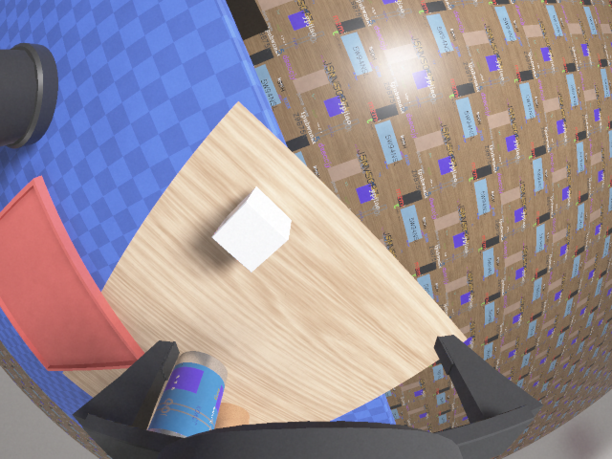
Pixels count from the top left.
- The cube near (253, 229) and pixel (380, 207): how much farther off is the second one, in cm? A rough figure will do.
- ~101 cm
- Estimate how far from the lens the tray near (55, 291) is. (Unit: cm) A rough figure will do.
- ~22 cm
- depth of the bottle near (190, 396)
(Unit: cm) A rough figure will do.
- ~20 cm
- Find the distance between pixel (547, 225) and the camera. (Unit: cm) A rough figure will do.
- ~119 cm
